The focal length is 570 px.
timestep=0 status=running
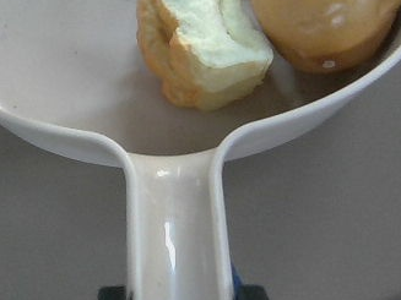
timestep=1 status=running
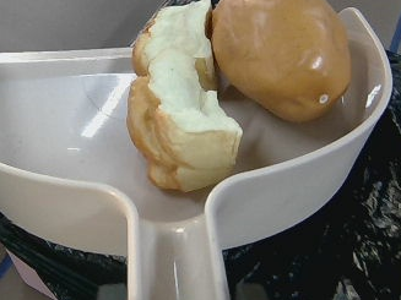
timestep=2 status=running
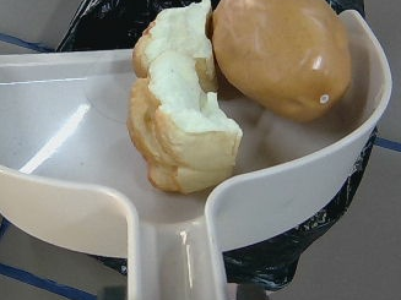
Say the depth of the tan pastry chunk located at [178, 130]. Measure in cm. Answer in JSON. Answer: {"answer_cm": 27.1}
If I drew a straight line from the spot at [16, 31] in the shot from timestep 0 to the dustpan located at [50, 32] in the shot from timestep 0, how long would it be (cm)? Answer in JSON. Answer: {"answer_cm": 1.6}
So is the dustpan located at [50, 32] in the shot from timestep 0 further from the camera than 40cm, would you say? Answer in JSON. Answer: {"answer": false}
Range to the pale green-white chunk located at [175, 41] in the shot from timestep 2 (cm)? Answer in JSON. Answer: {"answer_cm": 30.7}
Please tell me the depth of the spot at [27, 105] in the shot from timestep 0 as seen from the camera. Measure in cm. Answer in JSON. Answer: {"answer_cm": 25.5}
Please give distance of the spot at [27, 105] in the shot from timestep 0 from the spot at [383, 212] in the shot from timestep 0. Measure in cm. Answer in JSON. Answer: {"answer_cm": 16.8}
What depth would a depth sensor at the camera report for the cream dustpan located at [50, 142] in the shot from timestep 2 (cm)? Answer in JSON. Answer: {"answer_cm": 30.6}
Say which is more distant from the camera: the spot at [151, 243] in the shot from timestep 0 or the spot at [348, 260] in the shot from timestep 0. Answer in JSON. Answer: {"answer": "spot at [348, 260] in the shot from timestep 0"}
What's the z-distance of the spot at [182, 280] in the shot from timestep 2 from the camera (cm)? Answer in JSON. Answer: {"answer_cm": 18.1}
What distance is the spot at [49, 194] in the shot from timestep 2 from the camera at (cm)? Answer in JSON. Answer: {"answer_cm": 21.4}
